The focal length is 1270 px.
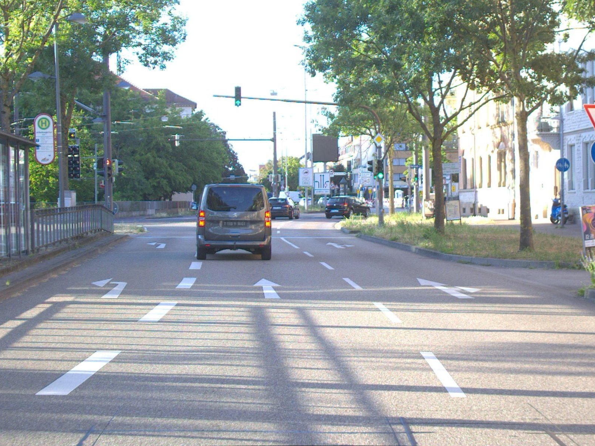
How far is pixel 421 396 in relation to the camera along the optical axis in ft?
32.9

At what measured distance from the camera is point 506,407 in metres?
9.60

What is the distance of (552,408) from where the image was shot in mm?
9678

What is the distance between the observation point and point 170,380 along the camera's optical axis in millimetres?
10954

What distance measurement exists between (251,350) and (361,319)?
3.68 meters

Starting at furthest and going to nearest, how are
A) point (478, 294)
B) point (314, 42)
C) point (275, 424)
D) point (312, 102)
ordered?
point (312, 102) → point (314, 42) → point (478, 294) → point (275, 424)

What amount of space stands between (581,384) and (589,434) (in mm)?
2388

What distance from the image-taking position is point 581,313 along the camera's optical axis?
1762cm

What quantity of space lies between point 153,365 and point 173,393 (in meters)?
1.71

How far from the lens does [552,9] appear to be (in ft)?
91.0

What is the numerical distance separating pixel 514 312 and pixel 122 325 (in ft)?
18.4

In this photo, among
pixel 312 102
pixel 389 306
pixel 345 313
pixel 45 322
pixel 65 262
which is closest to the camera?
pixel 45 322

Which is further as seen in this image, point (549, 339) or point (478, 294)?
point (478, 294)

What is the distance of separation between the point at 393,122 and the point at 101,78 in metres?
19.9

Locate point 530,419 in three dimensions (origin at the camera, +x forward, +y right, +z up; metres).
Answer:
(9.04, 1.65, -1.39)

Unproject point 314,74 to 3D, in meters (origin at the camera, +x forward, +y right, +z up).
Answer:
(40.16, 0.55, 4.67)

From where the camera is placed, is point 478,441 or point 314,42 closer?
point 478,441

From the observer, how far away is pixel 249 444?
807cm

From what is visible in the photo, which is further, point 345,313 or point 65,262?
point 65,262

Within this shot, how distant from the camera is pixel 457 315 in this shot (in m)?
17.1

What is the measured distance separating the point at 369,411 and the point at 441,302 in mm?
10153

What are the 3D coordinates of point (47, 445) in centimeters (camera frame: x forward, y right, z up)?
(800, -157, -138)

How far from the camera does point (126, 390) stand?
10.3 metres
